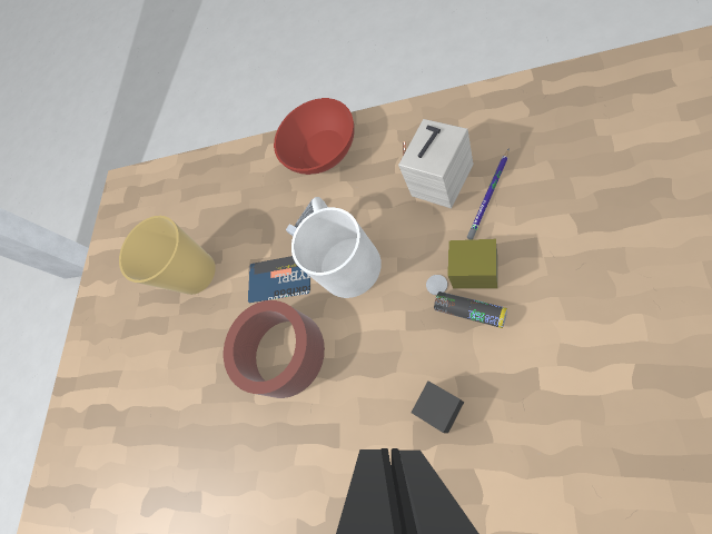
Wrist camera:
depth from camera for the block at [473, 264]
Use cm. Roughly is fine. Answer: approx. 43 cm
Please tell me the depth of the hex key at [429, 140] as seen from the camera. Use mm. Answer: approx. 459 mm
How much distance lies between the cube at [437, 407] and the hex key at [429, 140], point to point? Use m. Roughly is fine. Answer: approx. 0.27 m
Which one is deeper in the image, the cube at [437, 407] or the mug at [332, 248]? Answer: the mug
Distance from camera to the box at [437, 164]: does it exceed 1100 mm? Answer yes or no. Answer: no
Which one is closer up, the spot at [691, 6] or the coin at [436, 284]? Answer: the coin at [436, 284]
